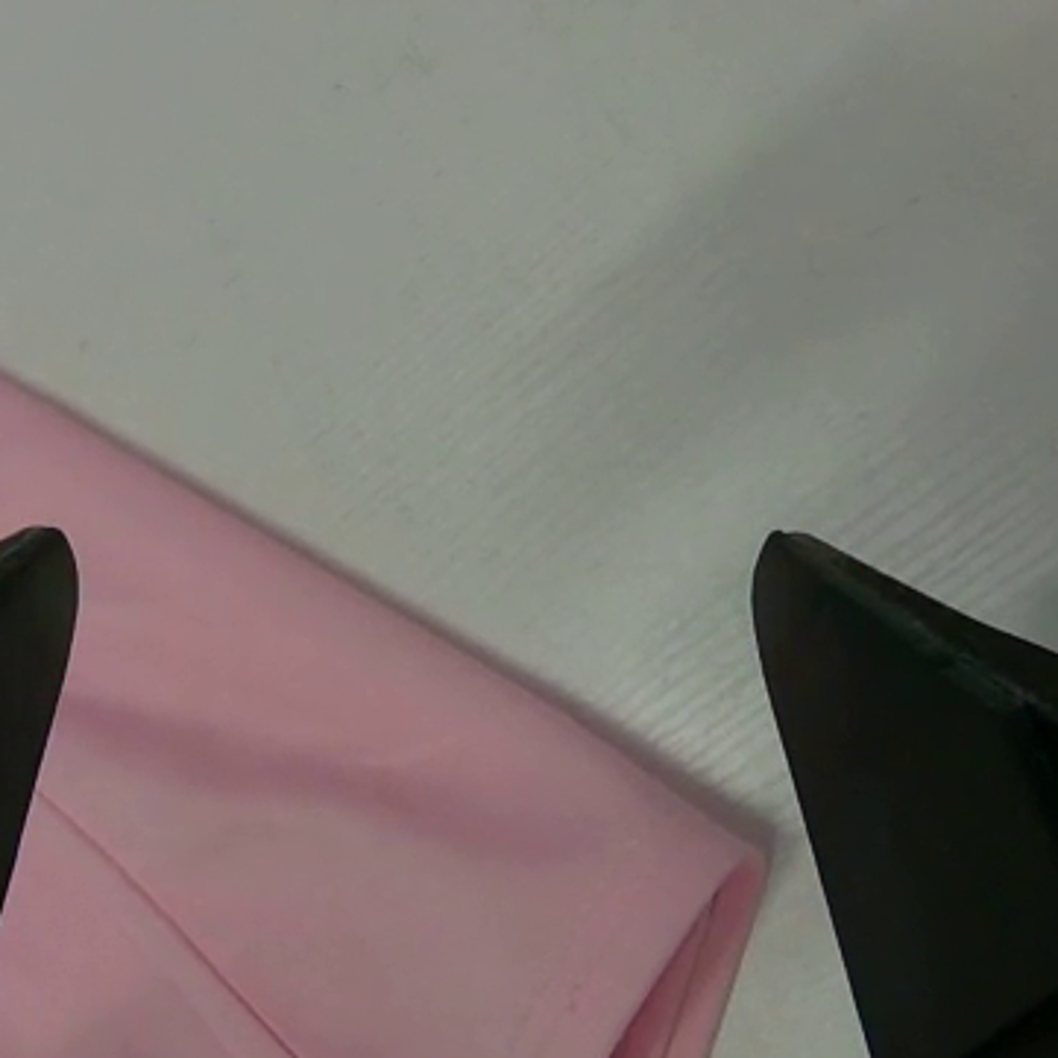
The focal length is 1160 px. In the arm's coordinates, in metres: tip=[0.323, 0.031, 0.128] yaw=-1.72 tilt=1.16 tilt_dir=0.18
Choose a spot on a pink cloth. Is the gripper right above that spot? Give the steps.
Pink cloth: at (332, 868)
Going straight down, the gripper lands at: (742, 570)
Gap right in the picture ≈ -0.111 m
Gap up in the picture ≈ -0.076 m
Picture right, in the arm's axes = (cos(yaw), sin(yaw)) = (cos(-1.72), sin(-1.72)) = (-0.149, -0.989)
Picture up, in the arm's axes = (-sin(yaw), cos(yaw)) = (0.989, -0.149)
Move = gap right * picture right + gap up * picture up = -0.111 * (-0.149, -0.989) + (-0.076) * (0.989, -0.149) = (-0.059, 0.121) m
New position = tip + move = (0.323, 0.031) + (-0.059, 0.121) = (0.264, 0.152) m
Distance to move = sqrt((-0.059)^2 + 0.121^2) = 0.135 m
Lined up (within 0.02 m)? 0.135 >= 0.02, so no
